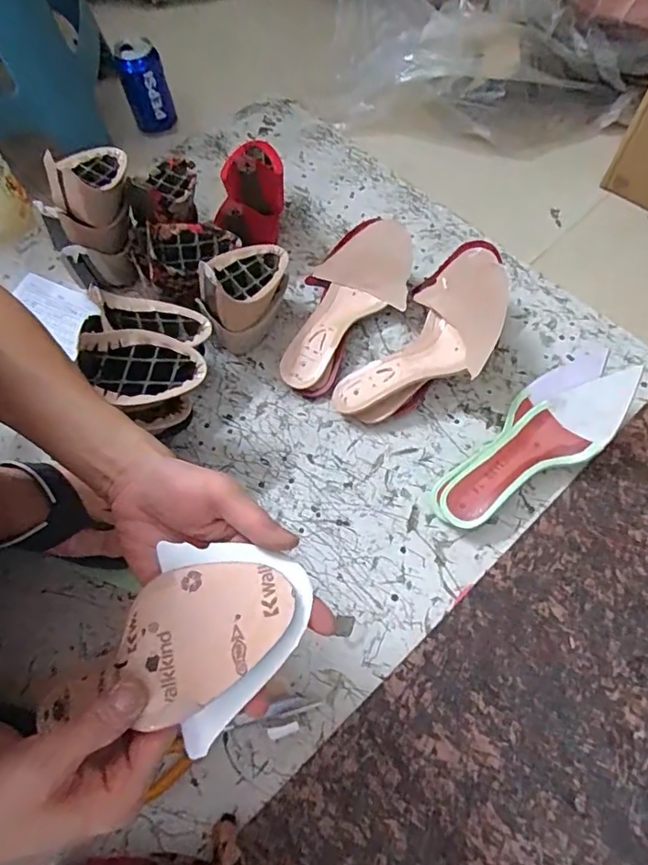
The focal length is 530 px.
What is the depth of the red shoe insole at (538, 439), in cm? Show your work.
Endpoints: (432, 498), (642, 371)
Actual span ~ 25.7 cm
Span in pixels = sqrt((642 - 432)**2 + (498 - 371)**2) = 245 px
Depth = focal length * actual span / span in pixels = 530 * 25.7 / 245 = 55.6 cm
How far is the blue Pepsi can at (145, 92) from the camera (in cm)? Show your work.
Endpoints: (130, 41), (161, 134)
Actual span ~ 14.7 cm
Span in pixels = sqrt((161 - 130)**2 + (134 - 41)**2) = 98 px
Depth = focal length * actual span / span in pixels = 530 * 14.7 / 98 = 79.5 cm
